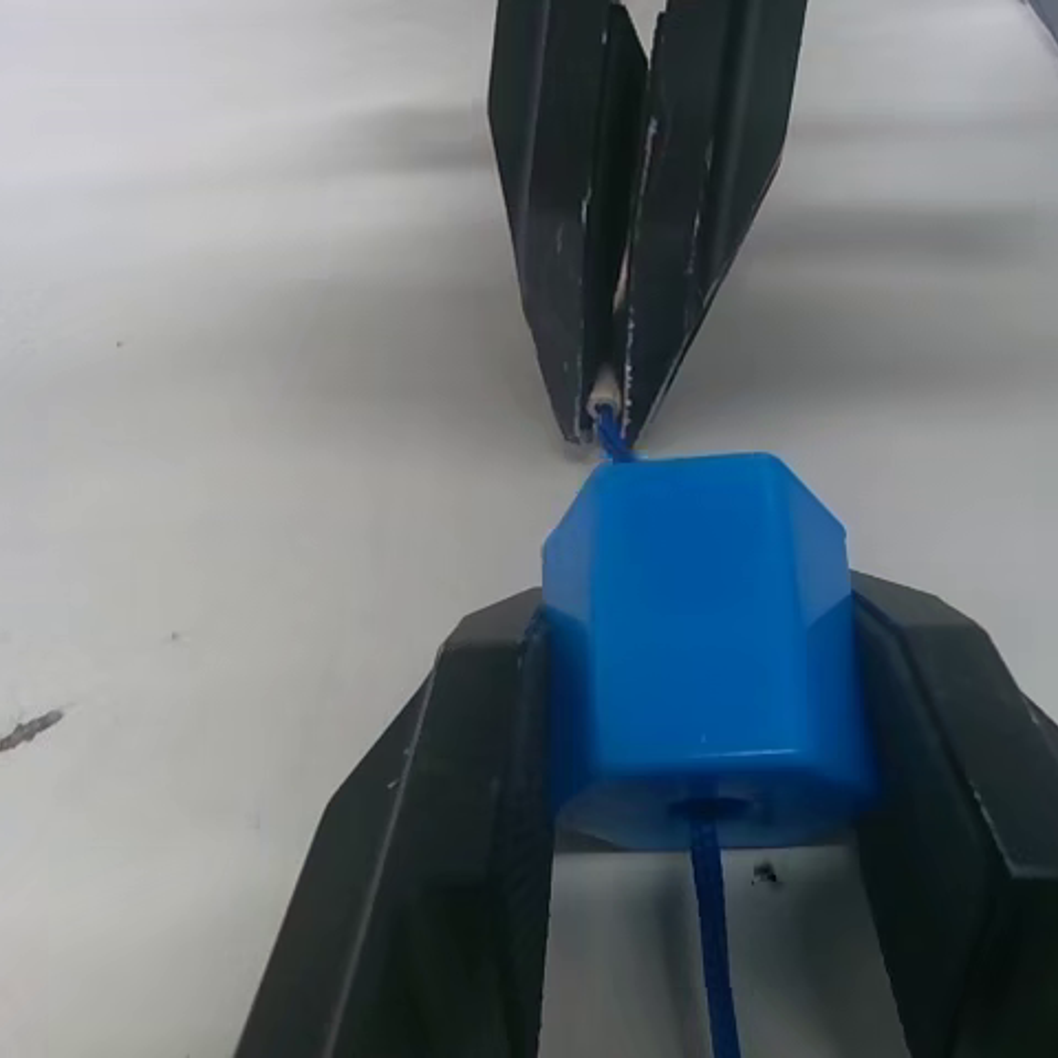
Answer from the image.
Guess how far the blue hexagon block is from the lens. Use cm. Answer in JSON.
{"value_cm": 7.5}
Find the true width of the blue hexagon block. Use cm. Answer in JSON.
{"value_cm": 2.8}
